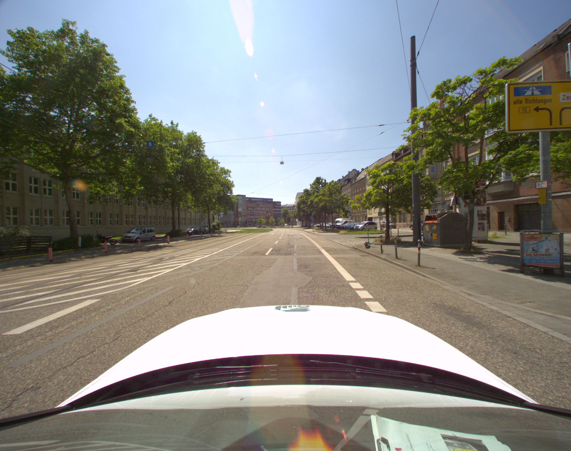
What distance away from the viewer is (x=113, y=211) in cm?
3481

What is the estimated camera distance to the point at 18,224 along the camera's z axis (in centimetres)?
2254

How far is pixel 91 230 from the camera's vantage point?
99.7 ft

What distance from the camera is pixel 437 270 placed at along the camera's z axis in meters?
6.42

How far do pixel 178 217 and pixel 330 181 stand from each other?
41226 mm

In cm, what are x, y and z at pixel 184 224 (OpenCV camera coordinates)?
(-2852, 18, 5815)

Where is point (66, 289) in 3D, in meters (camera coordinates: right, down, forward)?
(-5.45, 1.58, 5.22)

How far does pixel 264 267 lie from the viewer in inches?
302

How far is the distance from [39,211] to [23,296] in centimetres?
3005

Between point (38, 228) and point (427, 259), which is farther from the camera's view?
point (38, 228)

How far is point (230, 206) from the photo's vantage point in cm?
5308

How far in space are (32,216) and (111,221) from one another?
35.0 ft

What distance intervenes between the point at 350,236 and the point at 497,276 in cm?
1855

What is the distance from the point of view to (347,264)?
7882 millimetres

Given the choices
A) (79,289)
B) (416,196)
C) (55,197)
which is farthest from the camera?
(55,197)

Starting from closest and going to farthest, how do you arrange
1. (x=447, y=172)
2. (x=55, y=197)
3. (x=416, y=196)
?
(x=447, y=172)
(x=416, y=196)
(x=55, y=197)

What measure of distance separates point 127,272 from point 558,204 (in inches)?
1236

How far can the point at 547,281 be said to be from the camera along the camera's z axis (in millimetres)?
4964

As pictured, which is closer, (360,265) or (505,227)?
(360,265)

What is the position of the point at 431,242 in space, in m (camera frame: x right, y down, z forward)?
(7.46, 0.93, 11.26)

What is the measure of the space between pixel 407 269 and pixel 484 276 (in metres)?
1.87

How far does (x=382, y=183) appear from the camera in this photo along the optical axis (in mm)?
14001

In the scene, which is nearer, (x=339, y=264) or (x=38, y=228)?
(x=339, y=264)
